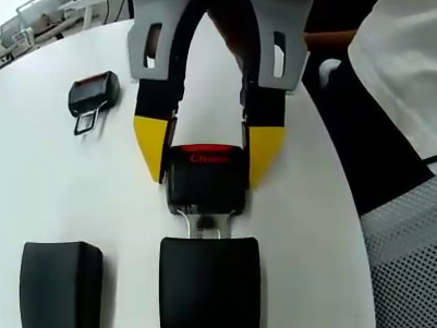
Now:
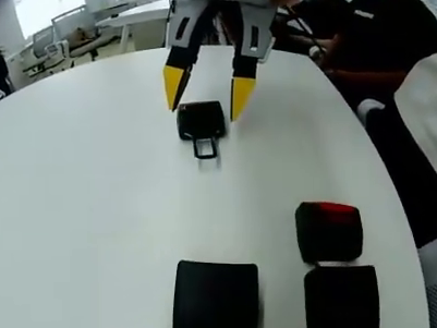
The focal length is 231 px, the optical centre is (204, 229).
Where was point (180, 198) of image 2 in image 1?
[55, 173]
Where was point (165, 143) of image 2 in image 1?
[58, 120]
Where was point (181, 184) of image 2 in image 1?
[59, 159]
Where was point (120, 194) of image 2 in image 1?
[13, 177]
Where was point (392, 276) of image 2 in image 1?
[312, 249]
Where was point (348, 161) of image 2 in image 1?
hidden
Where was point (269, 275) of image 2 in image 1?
[123, 247]
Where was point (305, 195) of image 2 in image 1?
hidden
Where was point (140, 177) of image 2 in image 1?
[30, 158]
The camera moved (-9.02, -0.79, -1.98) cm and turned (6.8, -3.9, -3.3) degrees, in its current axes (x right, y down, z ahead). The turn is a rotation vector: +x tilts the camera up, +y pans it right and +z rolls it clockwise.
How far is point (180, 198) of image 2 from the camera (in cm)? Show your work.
In image 1: (55, 173)
Lens distortion: too large to triangulate
Depth: about 19.2 cm
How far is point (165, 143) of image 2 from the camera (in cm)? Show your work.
In image 1: (58, 120)
Lens distortion: too large to triangulate
Depth: about 22.6 cm
